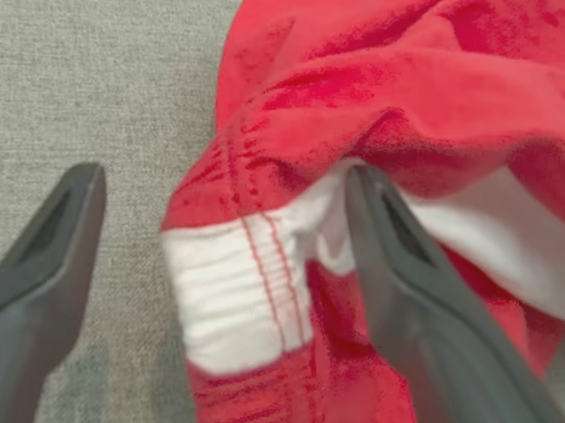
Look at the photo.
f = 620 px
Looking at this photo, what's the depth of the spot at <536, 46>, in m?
~0.186 m

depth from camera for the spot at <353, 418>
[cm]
~11.9 cm

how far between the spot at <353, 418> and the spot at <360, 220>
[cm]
~4.2 cm

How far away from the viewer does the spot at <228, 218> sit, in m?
~0.115 m

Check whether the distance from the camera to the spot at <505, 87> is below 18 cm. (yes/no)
yes

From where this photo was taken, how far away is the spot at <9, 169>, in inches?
~6.4 in

